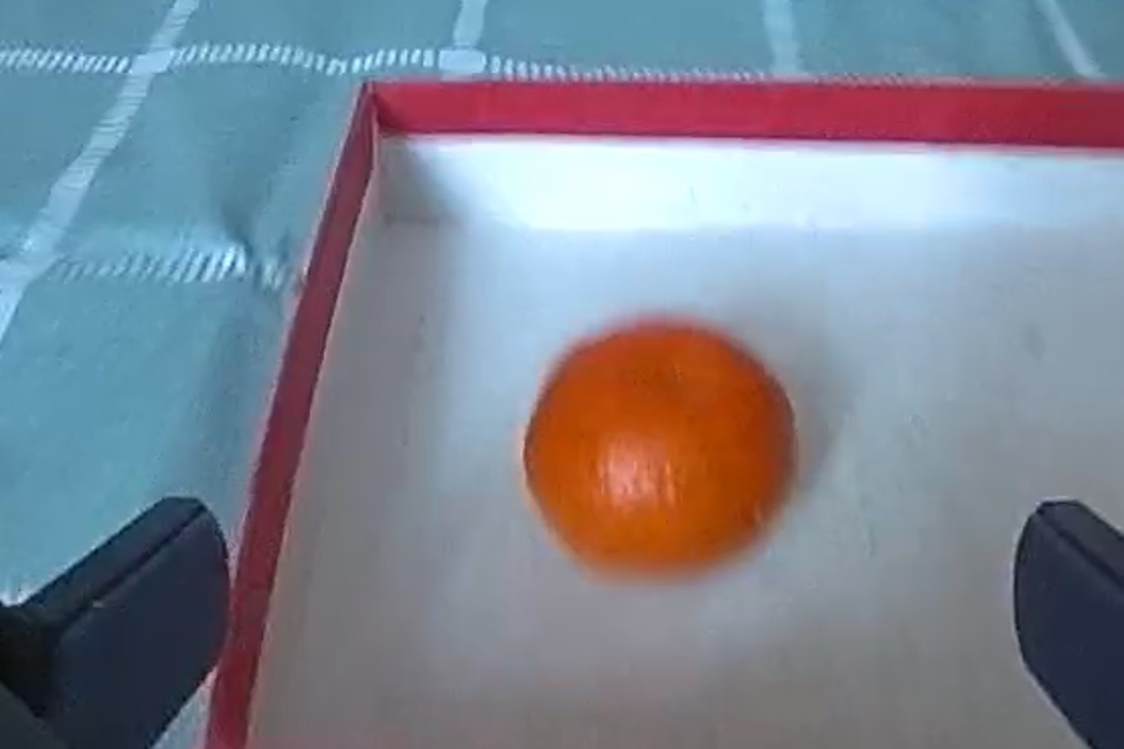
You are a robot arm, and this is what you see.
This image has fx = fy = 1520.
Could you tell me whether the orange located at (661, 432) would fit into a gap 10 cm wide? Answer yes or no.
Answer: yes
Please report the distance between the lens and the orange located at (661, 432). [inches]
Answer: ~9.0 in
